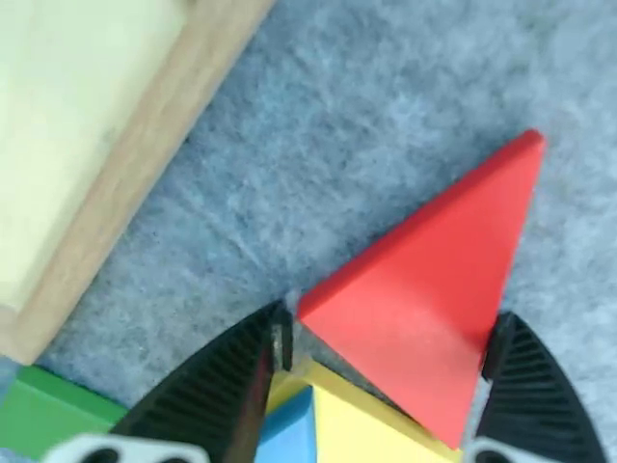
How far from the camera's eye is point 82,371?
0.134 meters

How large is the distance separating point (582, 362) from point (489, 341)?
33mm

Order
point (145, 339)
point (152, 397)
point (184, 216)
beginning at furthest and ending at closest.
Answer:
point (145, 339)
point (184, 216)
point (152, 397)

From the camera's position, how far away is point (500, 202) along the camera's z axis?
90mm

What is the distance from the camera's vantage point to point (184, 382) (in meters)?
0.088

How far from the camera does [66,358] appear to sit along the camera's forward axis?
131 millimetres

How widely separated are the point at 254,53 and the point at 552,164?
0.218 ft

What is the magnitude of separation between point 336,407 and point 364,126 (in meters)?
0.076

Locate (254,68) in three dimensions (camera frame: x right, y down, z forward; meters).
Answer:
(-0.013, -0.033, 0.088)

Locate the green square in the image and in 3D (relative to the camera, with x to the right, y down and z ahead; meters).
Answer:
(54, 415), at (-0.079, 0.055, 0.130)

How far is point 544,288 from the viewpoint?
0.354ft

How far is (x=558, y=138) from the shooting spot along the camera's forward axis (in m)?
0.091

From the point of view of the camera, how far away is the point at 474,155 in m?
0.094

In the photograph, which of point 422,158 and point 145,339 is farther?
point 145,339

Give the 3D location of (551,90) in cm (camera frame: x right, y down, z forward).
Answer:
(4.6, -2.8, 8.6)

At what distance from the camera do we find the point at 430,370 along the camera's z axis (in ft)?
0.372

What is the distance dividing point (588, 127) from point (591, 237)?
2.7cm

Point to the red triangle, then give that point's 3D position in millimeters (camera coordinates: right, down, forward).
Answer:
(425, 300), at (25, 16, 102)

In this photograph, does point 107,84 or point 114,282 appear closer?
point 107,84

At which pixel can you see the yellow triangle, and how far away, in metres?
(371, 421), 0.122 metres
